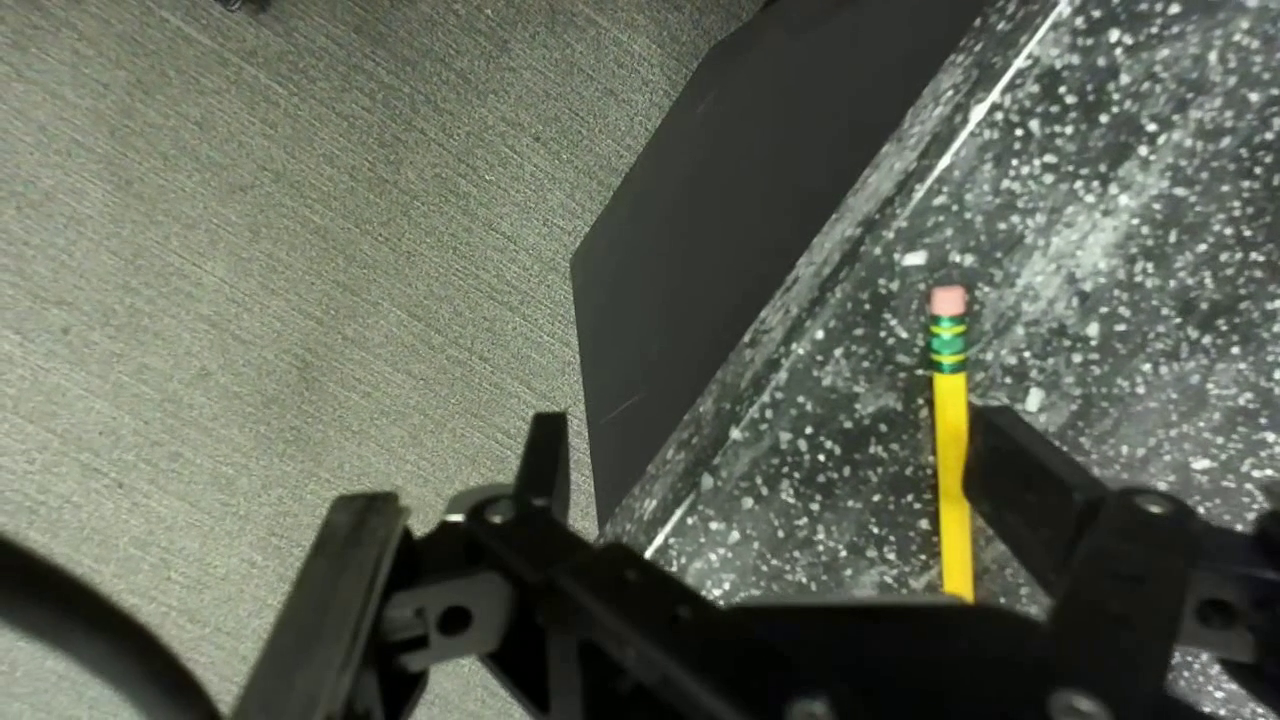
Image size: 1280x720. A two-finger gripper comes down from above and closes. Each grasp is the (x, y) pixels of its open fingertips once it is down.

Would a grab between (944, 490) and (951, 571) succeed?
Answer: No

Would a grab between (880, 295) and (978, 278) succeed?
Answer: No

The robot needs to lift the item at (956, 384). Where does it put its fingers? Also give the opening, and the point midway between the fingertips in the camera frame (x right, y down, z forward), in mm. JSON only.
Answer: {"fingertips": [[883, 448], [993, 433]], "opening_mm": 26, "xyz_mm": [71, 19, 173]}

